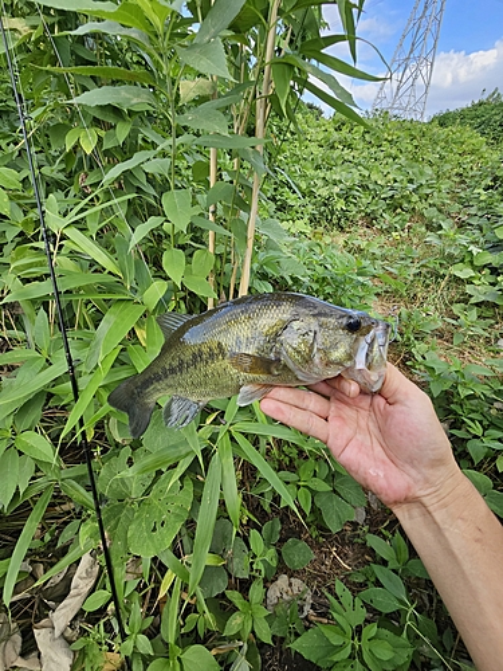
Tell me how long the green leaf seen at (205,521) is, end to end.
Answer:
17.0 cm
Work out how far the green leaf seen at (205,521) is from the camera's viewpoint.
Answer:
57.4 cm
